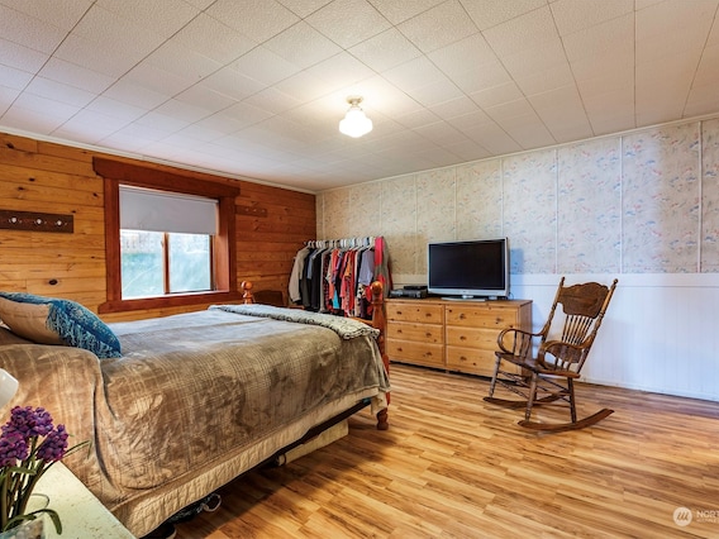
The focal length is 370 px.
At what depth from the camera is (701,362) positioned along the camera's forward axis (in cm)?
303

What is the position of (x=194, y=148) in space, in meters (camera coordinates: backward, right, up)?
(-3.51, -1.56, 1.14)

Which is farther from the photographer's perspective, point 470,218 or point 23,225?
point 470,218

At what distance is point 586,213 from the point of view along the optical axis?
3513 mm

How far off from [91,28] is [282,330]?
1.74 meters

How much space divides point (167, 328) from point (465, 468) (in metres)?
1.98

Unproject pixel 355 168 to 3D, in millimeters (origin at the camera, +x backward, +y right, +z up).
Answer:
(-4370, -50, 1184)

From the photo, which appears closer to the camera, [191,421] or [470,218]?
[191,421]

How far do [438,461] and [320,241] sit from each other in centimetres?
379

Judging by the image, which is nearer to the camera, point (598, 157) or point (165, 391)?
point (165, 391)

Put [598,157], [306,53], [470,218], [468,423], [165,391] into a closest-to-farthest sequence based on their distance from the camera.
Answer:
[165,391]
[306,53]
[468,423]
[598,157]
[470,218]

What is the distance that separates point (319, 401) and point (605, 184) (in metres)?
3.22

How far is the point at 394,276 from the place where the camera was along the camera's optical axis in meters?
4.91

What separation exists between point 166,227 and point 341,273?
6.78 ft

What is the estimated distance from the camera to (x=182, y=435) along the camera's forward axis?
4.76 feet

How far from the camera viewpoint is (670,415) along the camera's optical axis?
2735 mm

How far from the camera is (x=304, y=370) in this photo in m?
1.96

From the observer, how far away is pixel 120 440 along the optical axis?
1291 mm

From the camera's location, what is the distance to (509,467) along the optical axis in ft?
6.89

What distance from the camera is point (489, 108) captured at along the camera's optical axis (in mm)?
2704

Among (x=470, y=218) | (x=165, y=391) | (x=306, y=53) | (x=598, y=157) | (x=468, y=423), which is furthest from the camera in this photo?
(x=470, y=218)

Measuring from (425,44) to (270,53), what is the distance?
819mm

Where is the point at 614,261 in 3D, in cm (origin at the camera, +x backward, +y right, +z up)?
(-339, 234, 7)
